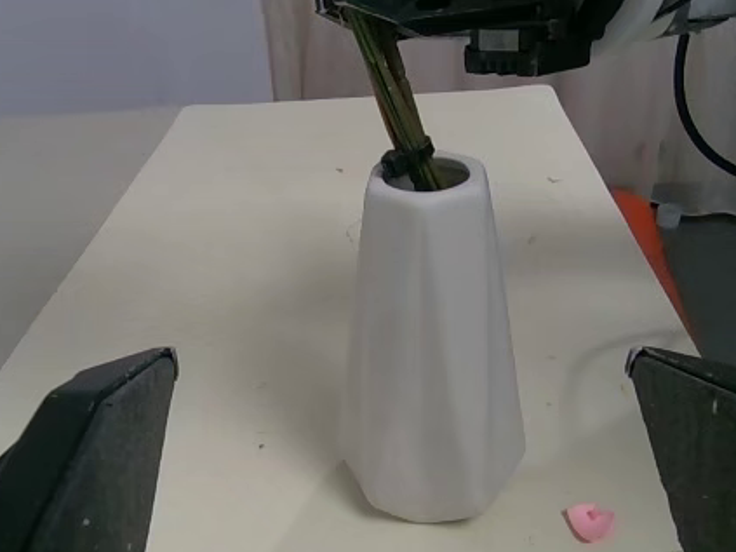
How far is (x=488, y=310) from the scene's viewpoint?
24.2cm

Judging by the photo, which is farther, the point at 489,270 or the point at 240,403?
the point at 240,403

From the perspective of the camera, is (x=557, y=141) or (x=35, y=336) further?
(x=557, y=141)

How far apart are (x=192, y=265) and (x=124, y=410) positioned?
39.4cm

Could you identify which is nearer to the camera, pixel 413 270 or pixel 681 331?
pixel 413 270

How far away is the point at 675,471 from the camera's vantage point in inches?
3.69

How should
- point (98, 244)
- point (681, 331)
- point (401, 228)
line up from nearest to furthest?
1. point (401, 228)
2. point (681, 331)
3. point (98, 244)

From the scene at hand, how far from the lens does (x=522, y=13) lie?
0.211 metres

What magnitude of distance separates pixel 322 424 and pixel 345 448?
0.156 feet

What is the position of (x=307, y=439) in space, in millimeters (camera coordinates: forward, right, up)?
(317, -29, -77)

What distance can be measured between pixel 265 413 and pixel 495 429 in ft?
0.403

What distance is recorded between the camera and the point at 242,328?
1.294ft

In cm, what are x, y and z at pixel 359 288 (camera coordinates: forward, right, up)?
(24.4, -0.3, -0.5)

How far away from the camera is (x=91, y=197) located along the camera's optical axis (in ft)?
1.865

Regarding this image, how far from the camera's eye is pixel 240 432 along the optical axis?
0.324 metres

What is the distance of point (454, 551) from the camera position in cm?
26.6

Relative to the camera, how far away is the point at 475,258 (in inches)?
9.11

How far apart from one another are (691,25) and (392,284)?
0.162 metres

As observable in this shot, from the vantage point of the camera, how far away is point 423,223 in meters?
0.220

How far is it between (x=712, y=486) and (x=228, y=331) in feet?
1.095

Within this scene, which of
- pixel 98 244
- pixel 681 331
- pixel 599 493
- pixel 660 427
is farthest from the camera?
pixel 98 244

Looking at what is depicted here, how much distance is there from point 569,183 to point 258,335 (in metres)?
0.275

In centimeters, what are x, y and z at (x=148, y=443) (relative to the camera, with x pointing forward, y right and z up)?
(8.9, -2.9, -2.2)
